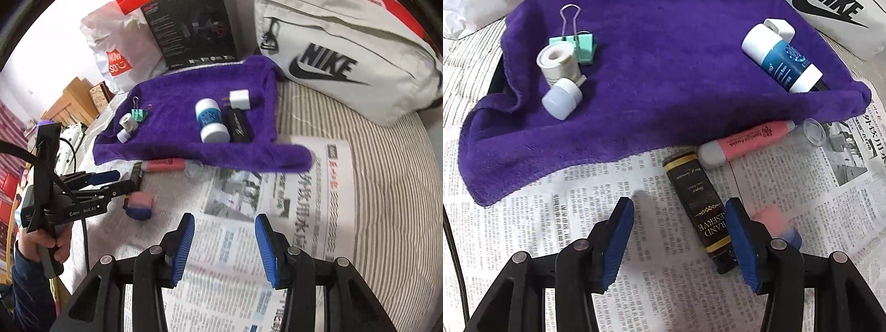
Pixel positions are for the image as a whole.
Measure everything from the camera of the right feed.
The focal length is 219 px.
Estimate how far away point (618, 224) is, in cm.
9.1
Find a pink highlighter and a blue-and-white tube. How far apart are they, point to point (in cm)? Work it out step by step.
Pink highlighter: pixel (745, 141), depth ≈ 14.4 cm
Blue-and-white tube: pixel (783, 60), depth ≈ 16.2 cm
Difference across the image ≈ 8.4 cm
Depth difference = 16.2 − 14.4 = 1.8 cm
Total distance = √(difference across the image² + depth difference²) = √(8.4² + 1.8²) = 8.6 cm
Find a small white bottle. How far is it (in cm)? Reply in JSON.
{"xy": [562, 99], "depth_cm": 12.8}
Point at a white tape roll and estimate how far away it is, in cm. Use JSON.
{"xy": [556, 65], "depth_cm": 12.6}
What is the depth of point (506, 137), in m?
0.096
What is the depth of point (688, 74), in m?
0.174
